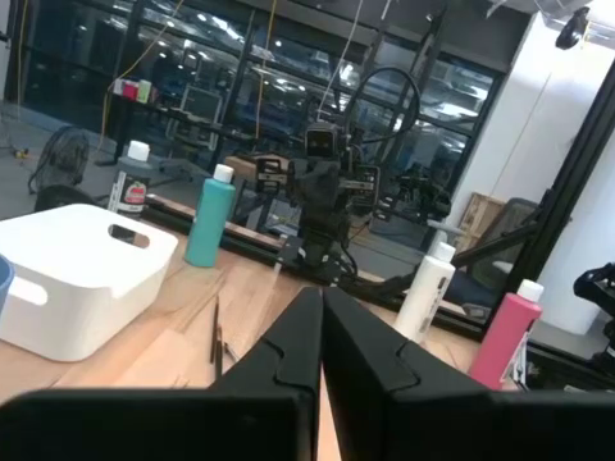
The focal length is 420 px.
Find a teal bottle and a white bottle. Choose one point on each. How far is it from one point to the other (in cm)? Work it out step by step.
Teal bottle: pixel (217, 191), depth ≈ 64.1 cm
White bottle: pixel (436, 270), depth ≈ 62.7 cm
Gap across the image ≈ 35.5 cm
Depth gap = 64.1 - 62.7 = 1.4 cm
Distance = √(gap across the image² + depth gap²) = √(35.5² + 1.4²) = 35.5 cm
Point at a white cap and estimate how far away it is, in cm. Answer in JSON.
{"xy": [531, 290], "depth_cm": 58.2}
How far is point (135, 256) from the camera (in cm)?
51.2
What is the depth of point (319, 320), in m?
0.084
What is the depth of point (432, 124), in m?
4.342
